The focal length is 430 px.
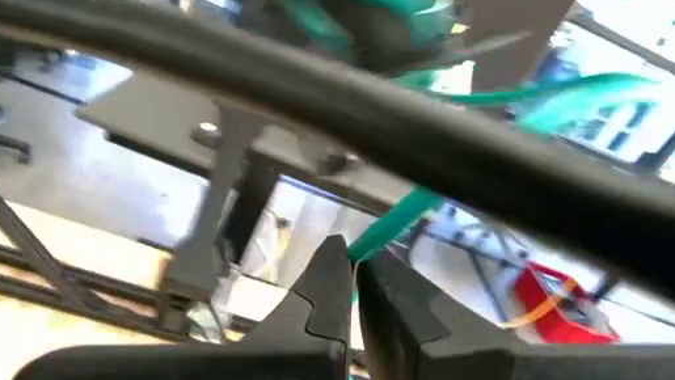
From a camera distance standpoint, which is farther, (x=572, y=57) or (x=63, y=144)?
(x=572, y=57)

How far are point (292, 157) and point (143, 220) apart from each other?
4.567 ft

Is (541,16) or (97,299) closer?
(97,299)

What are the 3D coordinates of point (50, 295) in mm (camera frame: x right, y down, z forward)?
(-433, 159, 611)

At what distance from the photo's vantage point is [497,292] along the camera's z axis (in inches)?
114.33

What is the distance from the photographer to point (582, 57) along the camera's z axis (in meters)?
3.405

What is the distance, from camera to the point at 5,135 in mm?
2021

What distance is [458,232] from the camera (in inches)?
133.81

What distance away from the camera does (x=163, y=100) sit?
3.291ft

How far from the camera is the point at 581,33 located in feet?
10.876

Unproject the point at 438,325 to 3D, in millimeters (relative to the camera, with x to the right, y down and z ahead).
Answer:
(15, 20, 64)

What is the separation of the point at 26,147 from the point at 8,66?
3.144ft

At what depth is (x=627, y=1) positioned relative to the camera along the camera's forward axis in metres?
3.193

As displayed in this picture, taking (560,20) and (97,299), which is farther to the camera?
(560,20)

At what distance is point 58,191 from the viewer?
6.153ft

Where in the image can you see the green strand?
(403, 218)

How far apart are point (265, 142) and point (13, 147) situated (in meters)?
1.707

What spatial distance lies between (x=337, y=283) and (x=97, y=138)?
2682mm
